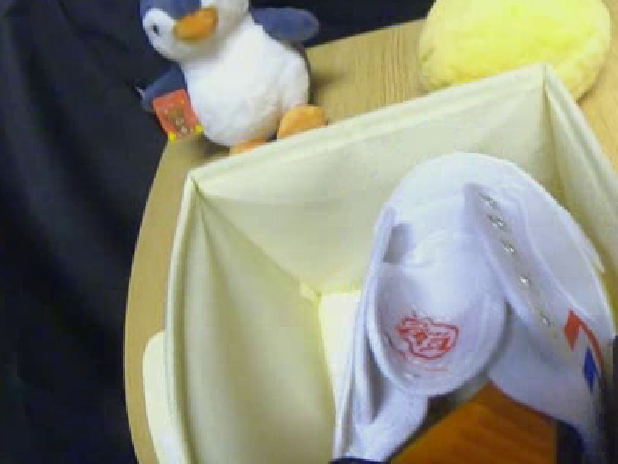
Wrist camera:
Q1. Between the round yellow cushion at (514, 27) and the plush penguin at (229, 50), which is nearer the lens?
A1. the round yellow cushion

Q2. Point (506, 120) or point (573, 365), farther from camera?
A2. point (506, 120)

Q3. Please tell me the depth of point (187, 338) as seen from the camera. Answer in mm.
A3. 231 mm

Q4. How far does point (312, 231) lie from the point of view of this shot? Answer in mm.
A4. 303 mm

